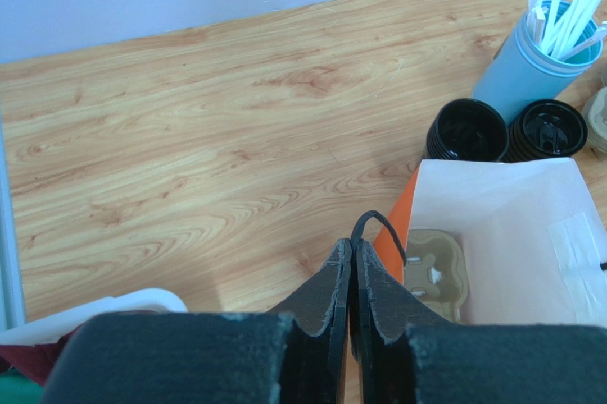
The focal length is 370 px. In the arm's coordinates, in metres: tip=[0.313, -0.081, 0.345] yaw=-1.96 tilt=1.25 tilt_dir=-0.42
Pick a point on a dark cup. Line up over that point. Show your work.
Dark cup: at (469, 138)
Where the gripper would land: (327, 315)
Error right in the picture ~ 0.179 m
Error up in the picture ~ 0.225 m
Picture right, in the arm's axes = (cos(yaw), sin(yaw)) = (cos(-1.96), sin(-1.96)) = (-0.379, -0.925)
Picture up, in the arm's axes = (-sin(yaw), cos(yaw)) = (0.925, -0.379)
Move = error right * picture right + error up * picture up = 0.179 * (-0.379, -0.925) + 0.225 * (0.925, -0.379) = (0.140, -0.251) m
Goal = tip + move = (0.313, -0.081) + (0.140, -0.251) = (0.453, -0.332) m
Distance to move = sqrt(0.140**2 + (-0.251)**2) = 0.287 m
Lined up before moving (within 0.02 m)? 0.287 >= 0.02, so no
